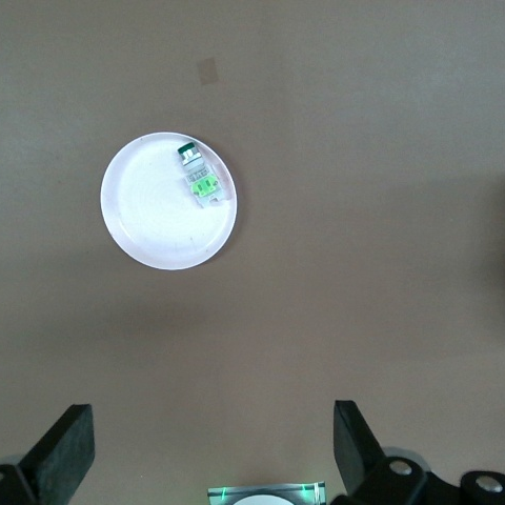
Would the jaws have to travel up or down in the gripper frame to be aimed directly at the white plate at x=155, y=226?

up

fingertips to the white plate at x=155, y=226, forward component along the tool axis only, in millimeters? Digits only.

415

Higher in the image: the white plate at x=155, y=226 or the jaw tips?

the white plate at x=155, y=226

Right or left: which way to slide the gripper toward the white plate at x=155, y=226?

left

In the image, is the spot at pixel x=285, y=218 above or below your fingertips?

above

